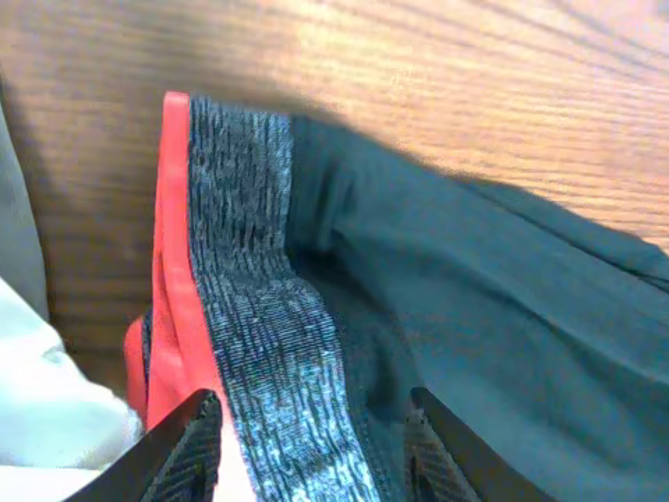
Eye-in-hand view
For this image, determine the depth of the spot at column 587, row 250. 261 mm.
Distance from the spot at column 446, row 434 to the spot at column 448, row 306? 153 mm.
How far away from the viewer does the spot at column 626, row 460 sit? 244 mm.
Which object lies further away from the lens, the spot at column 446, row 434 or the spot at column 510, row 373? The spot at column 510, row 373.
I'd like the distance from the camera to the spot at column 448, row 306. 221 mm.
